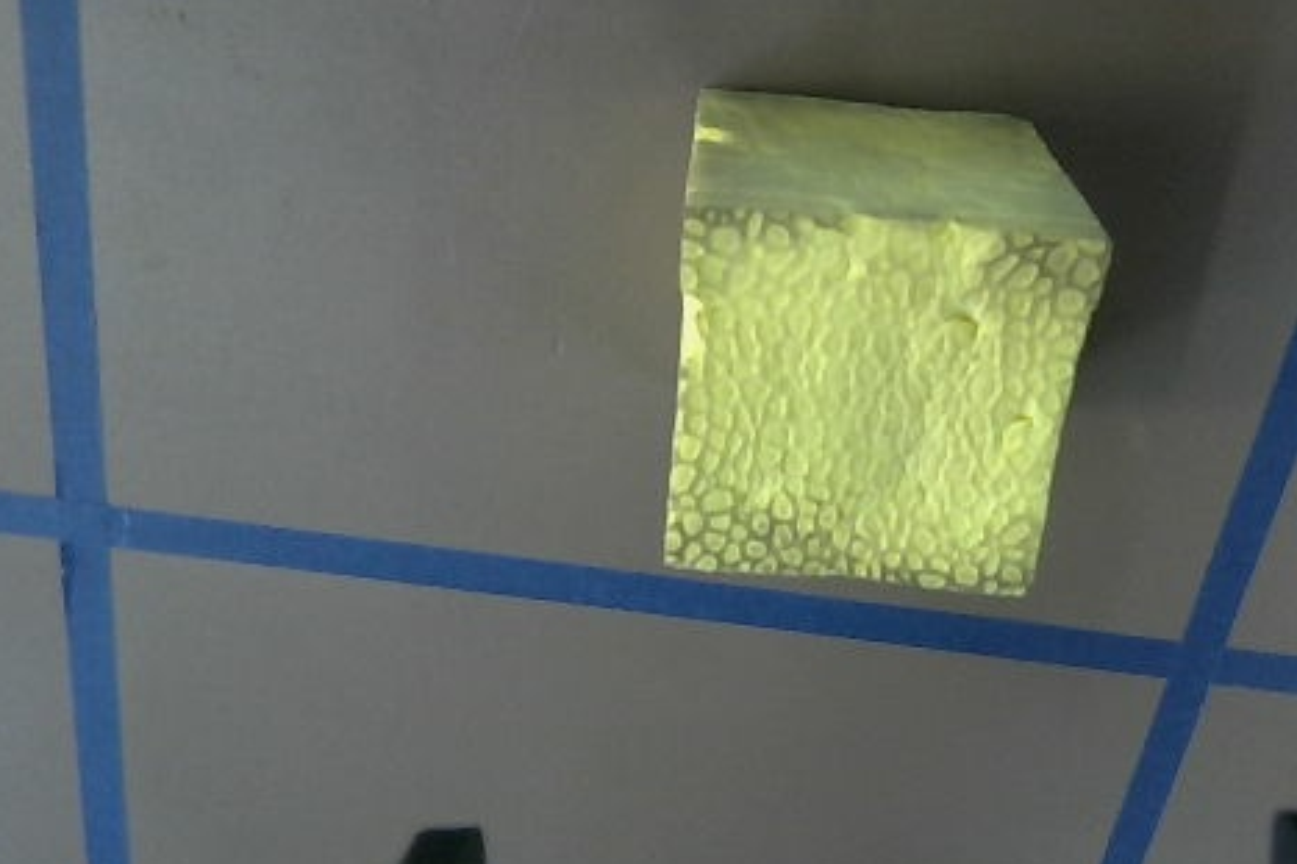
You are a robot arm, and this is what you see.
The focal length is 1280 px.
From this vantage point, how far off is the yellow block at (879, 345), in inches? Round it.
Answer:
7 in from the camera.
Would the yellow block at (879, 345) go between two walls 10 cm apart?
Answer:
Yep.
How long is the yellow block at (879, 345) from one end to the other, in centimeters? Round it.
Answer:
Best guess, 8 cm.
